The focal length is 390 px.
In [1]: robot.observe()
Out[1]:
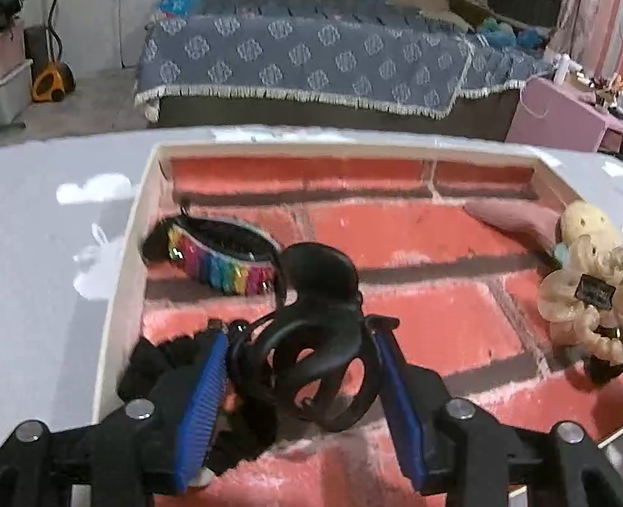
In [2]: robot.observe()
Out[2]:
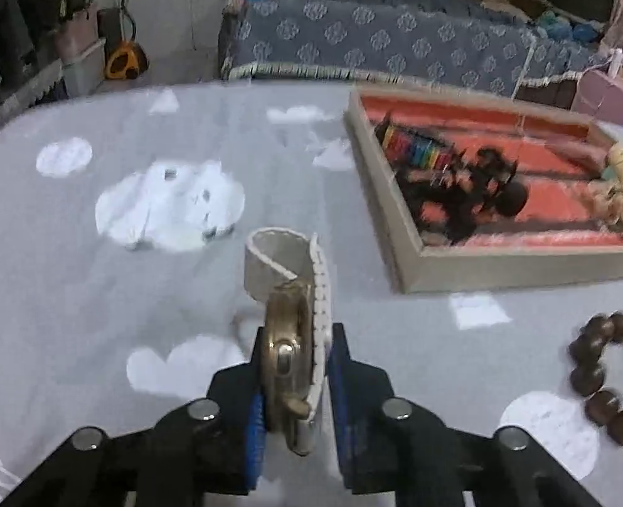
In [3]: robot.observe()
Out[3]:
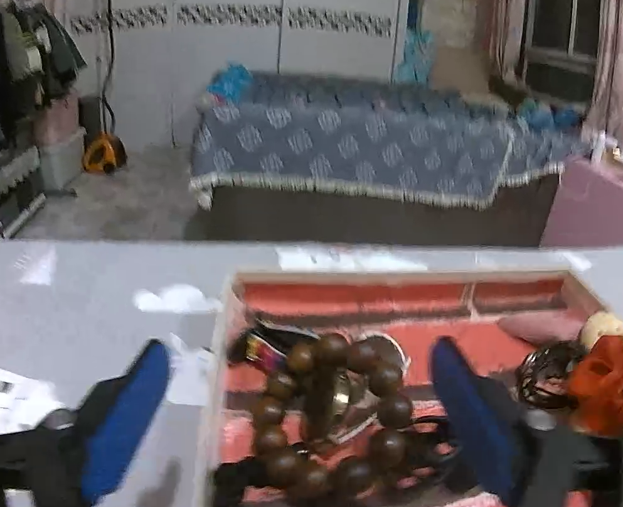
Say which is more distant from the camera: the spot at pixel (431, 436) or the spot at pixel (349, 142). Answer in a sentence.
The spot at pixel (349, 142) lies farther out.
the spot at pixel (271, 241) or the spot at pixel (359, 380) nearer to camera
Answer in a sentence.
I'd say the spot at pixel (359, 380).
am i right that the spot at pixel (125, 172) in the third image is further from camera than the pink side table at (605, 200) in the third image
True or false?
True.
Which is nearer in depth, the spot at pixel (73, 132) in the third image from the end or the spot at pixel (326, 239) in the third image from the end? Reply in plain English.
Should be the spot at pixel (326, 239) in the third image from the end.
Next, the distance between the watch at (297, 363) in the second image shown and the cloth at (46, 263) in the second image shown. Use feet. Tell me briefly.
approx 0.7 feet
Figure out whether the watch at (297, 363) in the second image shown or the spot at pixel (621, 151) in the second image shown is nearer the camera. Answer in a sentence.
The watch at (297, 363) in the second image shown is nearer.
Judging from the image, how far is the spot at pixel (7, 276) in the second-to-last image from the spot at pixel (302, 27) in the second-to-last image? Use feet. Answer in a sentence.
That's roughly 4.4 feet.
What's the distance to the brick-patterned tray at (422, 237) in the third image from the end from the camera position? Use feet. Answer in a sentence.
The camera is 0.8 feet from the brick-patterned tray at (422, 237) in the third image from the end.
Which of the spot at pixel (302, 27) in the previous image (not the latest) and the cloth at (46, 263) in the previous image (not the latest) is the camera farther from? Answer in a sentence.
The spot at pixel (302, 27) in the previous image (not the latest) is farther.
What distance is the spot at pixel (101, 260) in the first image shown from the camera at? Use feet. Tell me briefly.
0.7 feet from the camera.
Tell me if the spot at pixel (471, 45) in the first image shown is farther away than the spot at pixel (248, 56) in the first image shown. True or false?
True.
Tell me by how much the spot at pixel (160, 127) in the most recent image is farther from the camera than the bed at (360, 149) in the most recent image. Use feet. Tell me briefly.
5.5 feet farther.
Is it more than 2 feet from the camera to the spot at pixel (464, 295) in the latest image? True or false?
False.
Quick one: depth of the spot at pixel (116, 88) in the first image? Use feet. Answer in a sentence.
It's roughly 7.9 feet from the lens.
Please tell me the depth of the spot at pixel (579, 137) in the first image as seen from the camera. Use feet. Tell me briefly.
About 4.3 feet from the camera.
